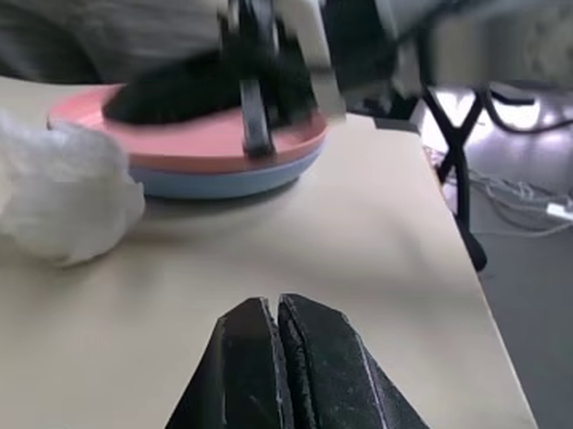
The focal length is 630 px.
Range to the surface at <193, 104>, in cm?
approx. 28.5 centimeters
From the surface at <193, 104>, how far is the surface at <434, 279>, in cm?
approx. 15.5 centimeters
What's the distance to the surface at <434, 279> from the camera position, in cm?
approx. 34.0 centimeters
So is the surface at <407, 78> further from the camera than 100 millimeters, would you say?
yep
